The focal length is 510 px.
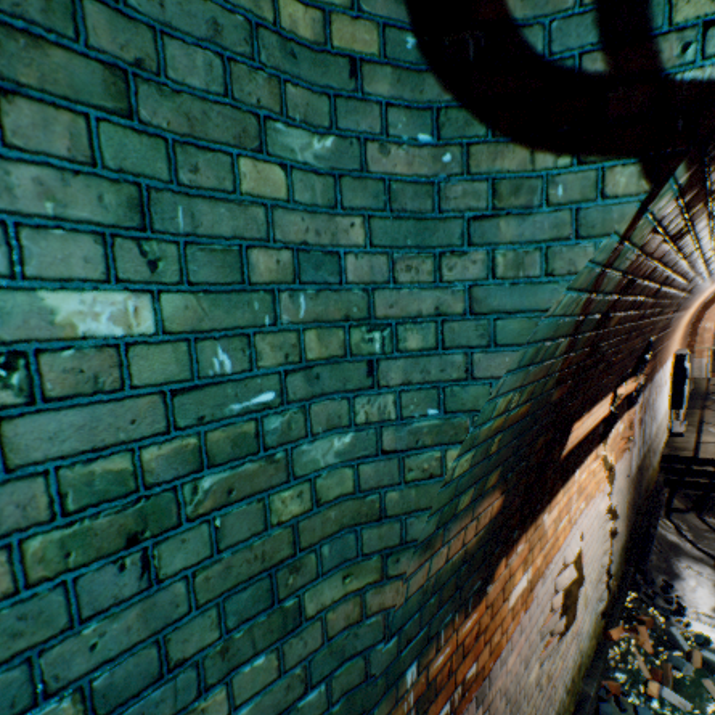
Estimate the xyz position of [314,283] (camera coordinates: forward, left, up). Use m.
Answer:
(1.29, 0.10, 0.18)

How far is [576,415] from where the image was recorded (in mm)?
3114

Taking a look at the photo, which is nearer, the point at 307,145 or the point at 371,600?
the point at 307,145

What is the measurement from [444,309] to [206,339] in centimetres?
66

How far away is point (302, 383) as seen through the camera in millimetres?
1266

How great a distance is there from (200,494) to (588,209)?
46.6 inches

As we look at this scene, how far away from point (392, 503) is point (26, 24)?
48.2 inches

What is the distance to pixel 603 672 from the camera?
4.42m

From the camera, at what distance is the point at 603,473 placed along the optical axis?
14.5 feet

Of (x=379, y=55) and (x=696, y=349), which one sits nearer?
(x=379, y=55)

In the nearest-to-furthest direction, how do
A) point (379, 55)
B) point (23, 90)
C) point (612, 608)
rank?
point (23, 90) < point (379, 55) < point (612, 608)

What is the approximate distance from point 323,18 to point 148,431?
104 centimetres

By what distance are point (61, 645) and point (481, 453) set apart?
1.25m

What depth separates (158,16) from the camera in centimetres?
102

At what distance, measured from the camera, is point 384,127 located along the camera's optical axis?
53.9 inches

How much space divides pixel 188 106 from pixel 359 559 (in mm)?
1143

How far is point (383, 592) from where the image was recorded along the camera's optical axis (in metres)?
1.44

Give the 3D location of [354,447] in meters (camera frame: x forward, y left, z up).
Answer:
(1.37, 0.00, -0.25)

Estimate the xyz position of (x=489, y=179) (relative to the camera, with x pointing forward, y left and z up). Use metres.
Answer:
(1.40, -0.36, 0.47)

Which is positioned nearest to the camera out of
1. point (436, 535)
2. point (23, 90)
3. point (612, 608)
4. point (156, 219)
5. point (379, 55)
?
point (23, 90)

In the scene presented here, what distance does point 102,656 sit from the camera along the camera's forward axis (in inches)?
35.0

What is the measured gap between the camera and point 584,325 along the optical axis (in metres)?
1.98
